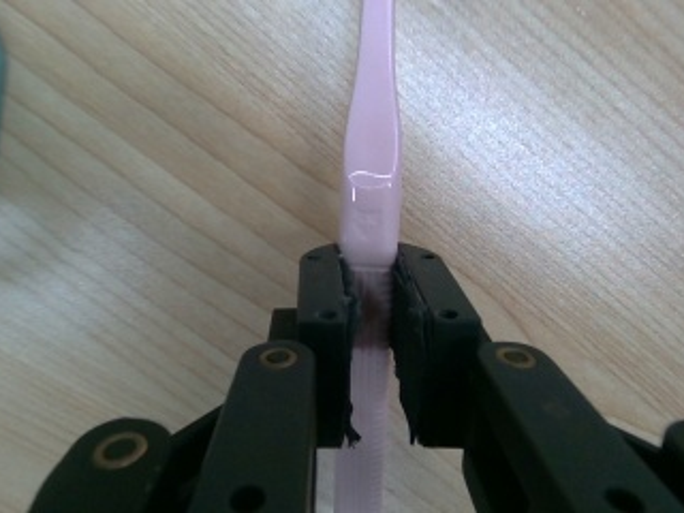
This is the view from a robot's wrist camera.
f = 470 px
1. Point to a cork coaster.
There isn't a cork coaster in this view.
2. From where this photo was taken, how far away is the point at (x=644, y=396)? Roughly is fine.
14 centimeters
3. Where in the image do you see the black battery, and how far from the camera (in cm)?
I don't see the black battery anywhere in the frame.
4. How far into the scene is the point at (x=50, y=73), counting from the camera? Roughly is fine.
12 centimeters
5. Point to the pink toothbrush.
(x=372, y=140)
